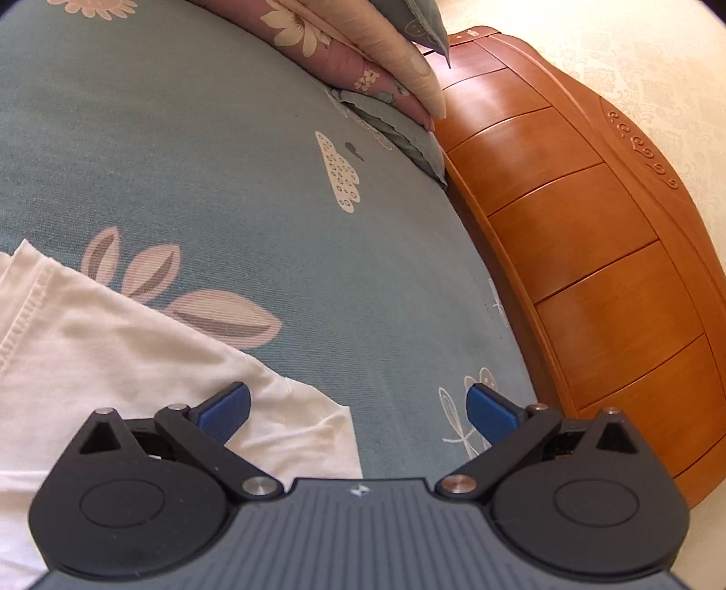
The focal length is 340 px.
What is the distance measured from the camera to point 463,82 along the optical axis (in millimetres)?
941

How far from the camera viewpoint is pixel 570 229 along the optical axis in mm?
684

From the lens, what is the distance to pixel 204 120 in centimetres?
22.3

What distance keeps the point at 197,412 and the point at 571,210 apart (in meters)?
0.870

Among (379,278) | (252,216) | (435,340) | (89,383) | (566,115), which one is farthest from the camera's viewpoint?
(566,115)

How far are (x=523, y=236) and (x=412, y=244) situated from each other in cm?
45.3

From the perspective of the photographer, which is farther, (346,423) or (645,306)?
(645,306)

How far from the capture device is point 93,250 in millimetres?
118

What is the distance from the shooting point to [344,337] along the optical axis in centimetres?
23.7

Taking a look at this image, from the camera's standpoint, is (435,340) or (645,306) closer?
(435,340)

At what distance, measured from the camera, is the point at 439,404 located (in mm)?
303

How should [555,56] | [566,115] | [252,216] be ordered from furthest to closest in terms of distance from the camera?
[555,56]
[566,115]
[252,216]

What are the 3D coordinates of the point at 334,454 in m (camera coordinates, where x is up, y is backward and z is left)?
(-0.079, -0.168, 0.013)

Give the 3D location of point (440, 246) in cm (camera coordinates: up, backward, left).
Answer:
(10.1, -55.7, -13.8)

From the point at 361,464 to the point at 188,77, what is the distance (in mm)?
349

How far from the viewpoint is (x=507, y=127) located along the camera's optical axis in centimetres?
82.5

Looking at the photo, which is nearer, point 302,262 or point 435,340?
point 302,262

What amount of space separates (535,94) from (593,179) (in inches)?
14.96

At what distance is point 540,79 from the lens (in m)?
0.827

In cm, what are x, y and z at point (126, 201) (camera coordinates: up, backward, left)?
(5.5, -14.1, 12.3)

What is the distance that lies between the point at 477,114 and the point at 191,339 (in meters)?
1.058

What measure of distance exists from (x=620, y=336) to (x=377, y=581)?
782mm

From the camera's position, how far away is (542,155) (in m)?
0.757
